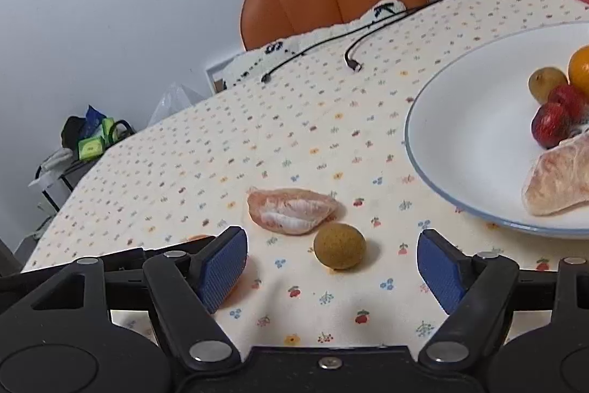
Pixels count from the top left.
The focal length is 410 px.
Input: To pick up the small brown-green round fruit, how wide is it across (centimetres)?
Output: 2.9
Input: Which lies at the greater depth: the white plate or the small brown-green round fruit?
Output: white plate
